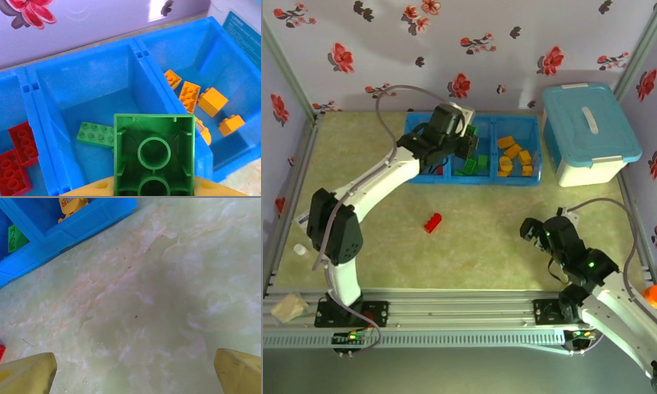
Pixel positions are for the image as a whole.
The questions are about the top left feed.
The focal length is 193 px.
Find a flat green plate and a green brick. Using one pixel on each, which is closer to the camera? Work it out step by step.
Flat green plate: pixel (95, 134), depth: about 30.7 cm
Green brick: pixel (154, 163), depth: about 8.0 cm
Depths: 8.0 < 30.7
Closer: green brick
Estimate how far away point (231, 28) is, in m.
0.354
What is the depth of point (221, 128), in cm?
35.2
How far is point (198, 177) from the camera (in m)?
0.088
